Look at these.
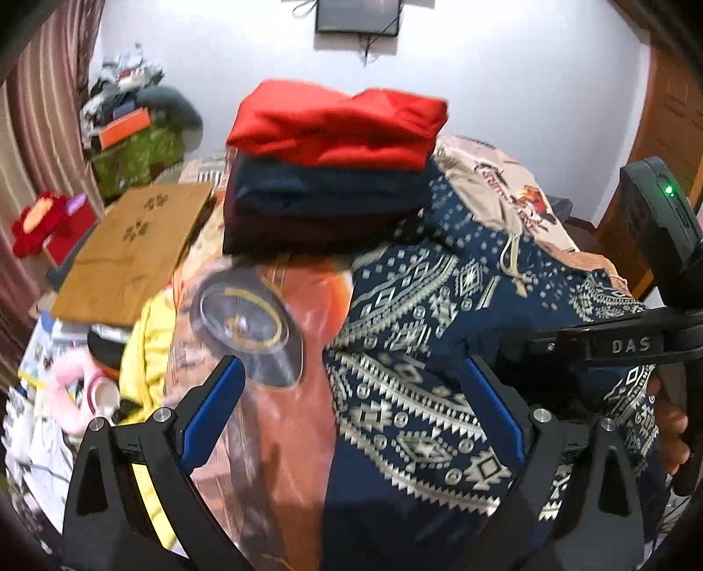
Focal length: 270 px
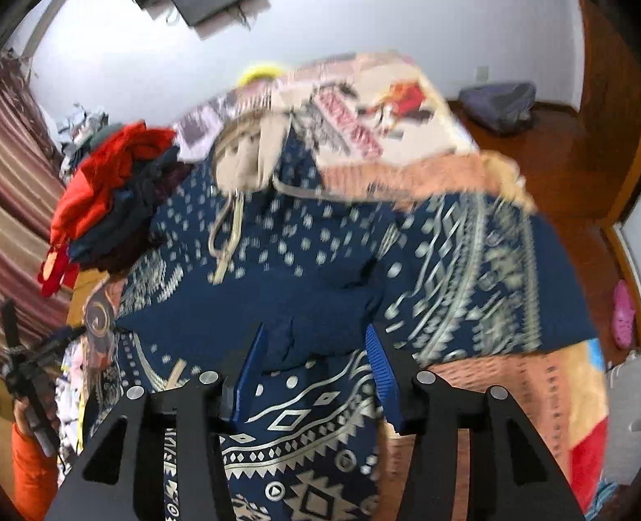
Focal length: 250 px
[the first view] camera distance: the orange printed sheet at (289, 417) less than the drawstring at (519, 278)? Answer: yep
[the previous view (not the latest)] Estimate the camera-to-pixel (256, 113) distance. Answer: Approximately 8.3 inches.
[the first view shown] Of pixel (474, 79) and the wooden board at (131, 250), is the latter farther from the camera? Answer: nope
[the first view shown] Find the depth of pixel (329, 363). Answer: Maybe 10.0 inches.
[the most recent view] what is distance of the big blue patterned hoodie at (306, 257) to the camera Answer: Somewhere near 10.4 inches.
